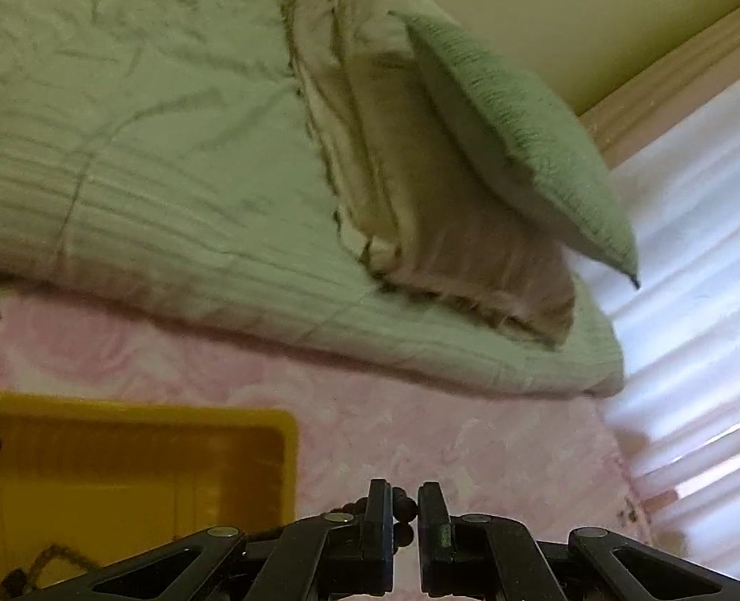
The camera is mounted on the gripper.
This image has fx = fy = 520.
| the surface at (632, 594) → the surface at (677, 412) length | 1.881 meters |
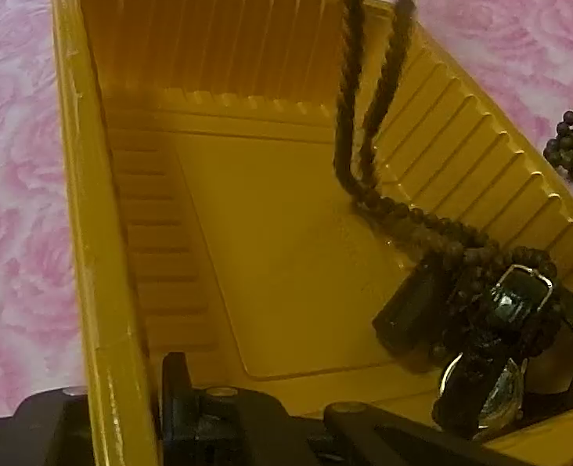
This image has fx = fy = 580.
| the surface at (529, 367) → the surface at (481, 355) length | 0.033 meters |
